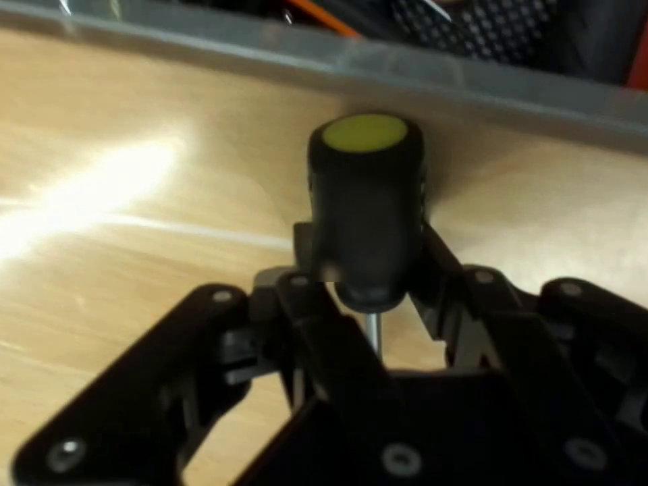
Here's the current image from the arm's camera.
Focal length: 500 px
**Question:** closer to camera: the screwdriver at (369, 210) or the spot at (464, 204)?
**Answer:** the screwdriver at (369, 210)

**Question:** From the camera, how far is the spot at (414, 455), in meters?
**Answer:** ~0.072 m

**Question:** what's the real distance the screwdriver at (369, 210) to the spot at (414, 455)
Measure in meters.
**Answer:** ~0.072 m

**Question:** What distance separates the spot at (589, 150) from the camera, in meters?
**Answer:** ~0.149 m

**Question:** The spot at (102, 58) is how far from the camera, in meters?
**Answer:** ~0.151 m

